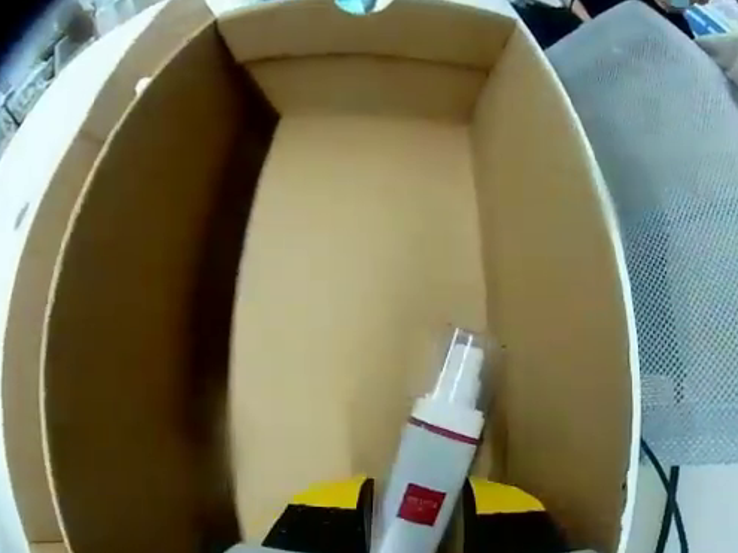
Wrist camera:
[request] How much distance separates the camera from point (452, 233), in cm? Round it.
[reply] 16 cm
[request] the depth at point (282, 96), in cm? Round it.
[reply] 17 cm
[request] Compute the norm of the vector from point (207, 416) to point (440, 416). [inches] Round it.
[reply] 4 in
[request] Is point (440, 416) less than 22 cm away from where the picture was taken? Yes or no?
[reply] Yes
